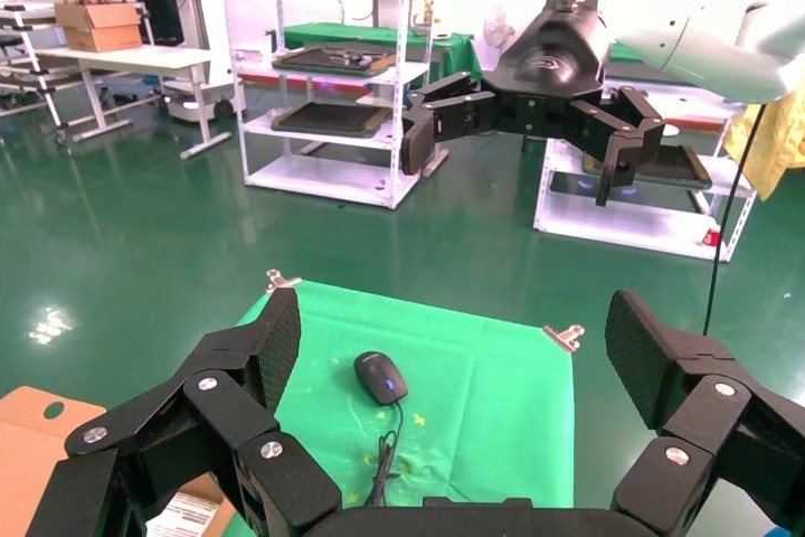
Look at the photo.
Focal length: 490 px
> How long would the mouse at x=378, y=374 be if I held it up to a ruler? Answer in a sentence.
I make the mouse at x=378, y=374 about 88 mm.
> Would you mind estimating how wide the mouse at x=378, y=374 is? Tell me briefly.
Roughly 54 mm.
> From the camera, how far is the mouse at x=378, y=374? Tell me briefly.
721 mm from the camera.
